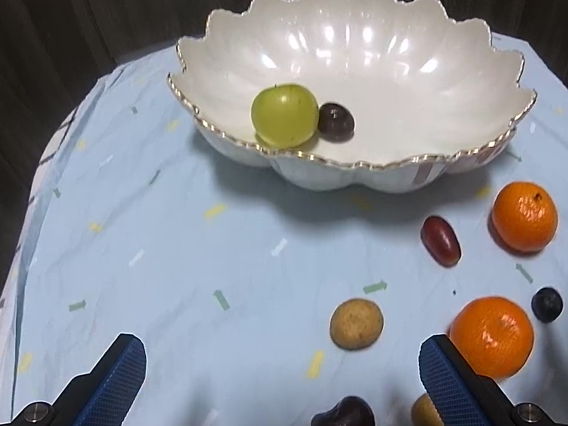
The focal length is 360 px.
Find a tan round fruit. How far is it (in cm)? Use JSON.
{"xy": [356, 324], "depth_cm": 17.3}
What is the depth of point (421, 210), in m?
0.23
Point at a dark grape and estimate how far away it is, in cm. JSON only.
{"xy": [335, 122], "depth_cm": 25.2}
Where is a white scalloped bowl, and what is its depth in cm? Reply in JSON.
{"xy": [405, 32], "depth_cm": 31.1}
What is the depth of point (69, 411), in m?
0.07
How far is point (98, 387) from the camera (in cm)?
7.8
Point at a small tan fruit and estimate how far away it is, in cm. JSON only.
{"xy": [425, 415], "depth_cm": 14.6}
